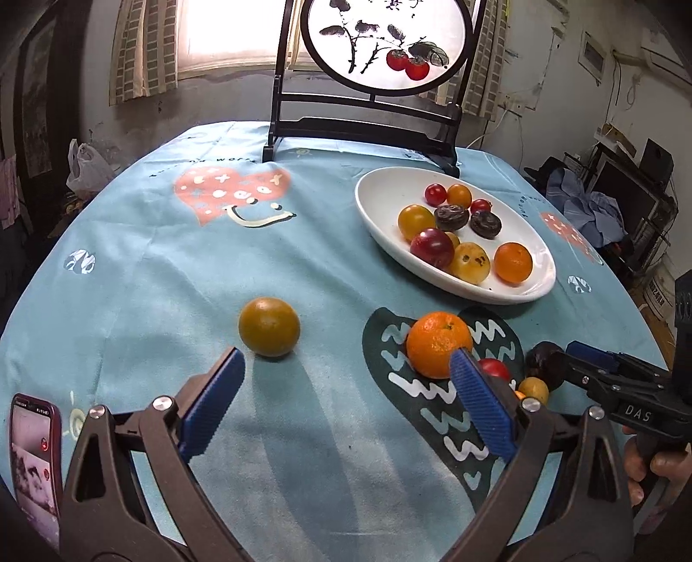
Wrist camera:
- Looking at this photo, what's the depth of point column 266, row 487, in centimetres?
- 10.3 centimetres
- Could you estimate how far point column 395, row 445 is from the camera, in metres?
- 0.132 metres
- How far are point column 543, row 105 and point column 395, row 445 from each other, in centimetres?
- 157.6 centimetres
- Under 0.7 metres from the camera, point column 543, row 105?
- no
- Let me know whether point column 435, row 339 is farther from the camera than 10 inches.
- no
